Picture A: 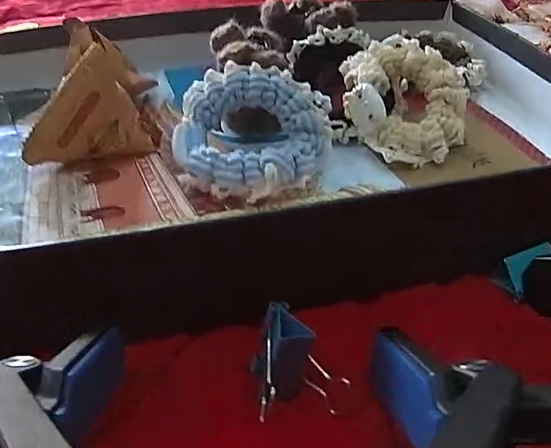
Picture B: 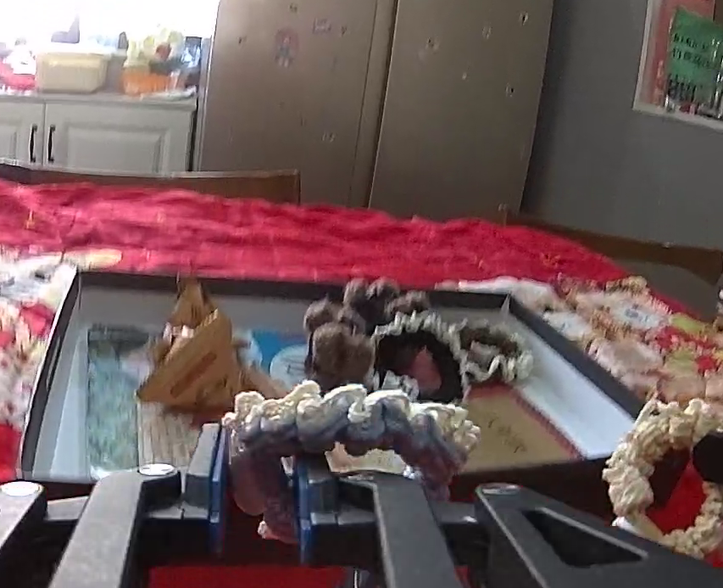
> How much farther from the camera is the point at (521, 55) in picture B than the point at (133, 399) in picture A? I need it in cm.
147
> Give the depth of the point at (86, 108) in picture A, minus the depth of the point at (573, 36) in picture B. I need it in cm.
-139
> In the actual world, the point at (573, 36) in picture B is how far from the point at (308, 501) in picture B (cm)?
182
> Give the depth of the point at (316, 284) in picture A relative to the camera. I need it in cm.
19
